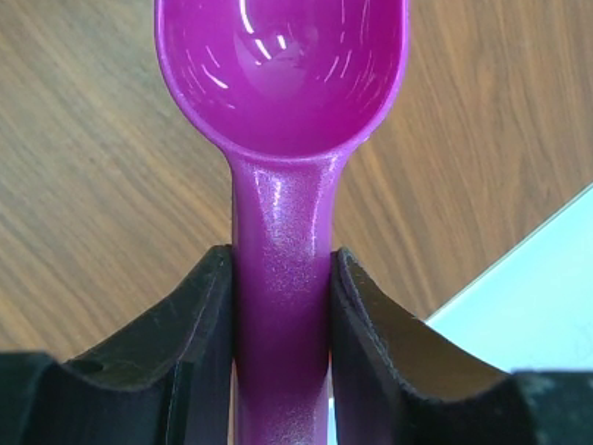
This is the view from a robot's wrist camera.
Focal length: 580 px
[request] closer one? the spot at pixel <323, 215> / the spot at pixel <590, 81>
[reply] spot at pixel <323, 215>
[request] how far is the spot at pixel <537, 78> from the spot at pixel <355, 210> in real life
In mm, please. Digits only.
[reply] 185
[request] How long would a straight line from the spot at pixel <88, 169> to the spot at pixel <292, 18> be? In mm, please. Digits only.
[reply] 204
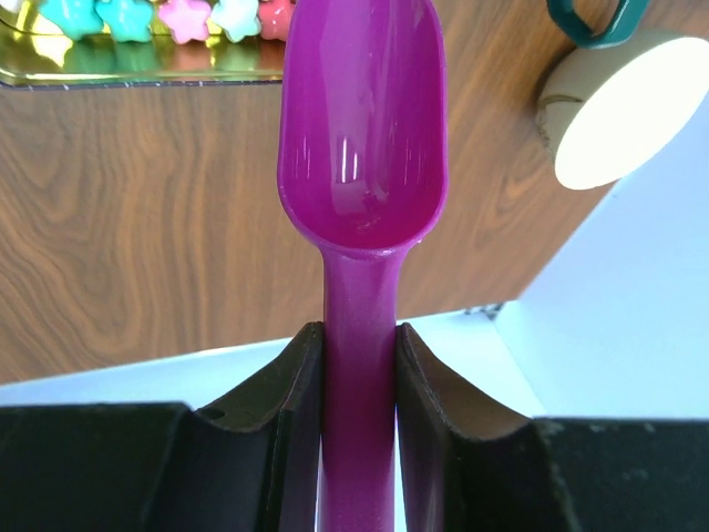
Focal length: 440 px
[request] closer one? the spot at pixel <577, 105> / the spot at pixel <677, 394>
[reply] spot at pixel <577, 105>
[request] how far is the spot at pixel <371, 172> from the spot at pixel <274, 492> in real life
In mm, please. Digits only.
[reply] 104
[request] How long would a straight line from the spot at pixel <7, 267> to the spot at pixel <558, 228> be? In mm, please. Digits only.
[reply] 532
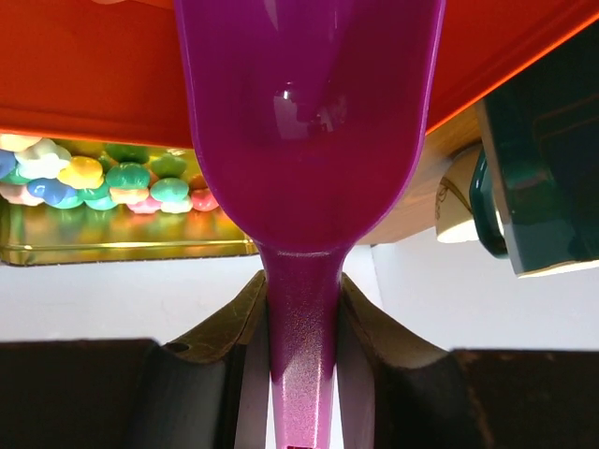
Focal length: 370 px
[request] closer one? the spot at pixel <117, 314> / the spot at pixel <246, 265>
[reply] spot at pixel <117, 314>
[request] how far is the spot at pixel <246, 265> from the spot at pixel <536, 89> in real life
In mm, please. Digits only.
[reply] 522
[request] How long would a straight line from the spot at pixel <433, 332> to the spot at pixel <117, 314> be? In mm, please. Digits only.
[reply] 469
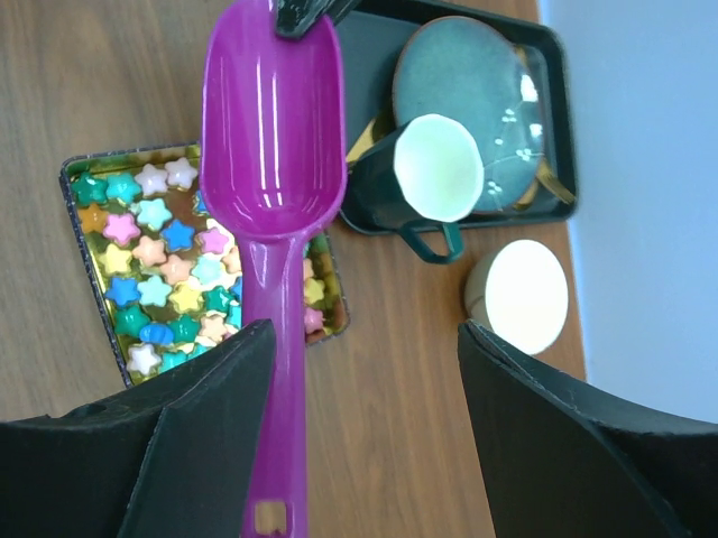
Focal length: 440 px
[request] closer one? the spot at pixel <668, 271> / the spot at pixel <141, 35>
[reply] spot at pixel <141, 35>
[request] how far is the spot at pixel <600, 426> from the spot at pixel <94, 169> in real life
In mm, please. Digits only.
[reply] 349
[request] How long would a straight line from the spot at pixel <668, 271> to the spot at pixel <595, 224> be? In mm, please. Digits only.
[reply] 103
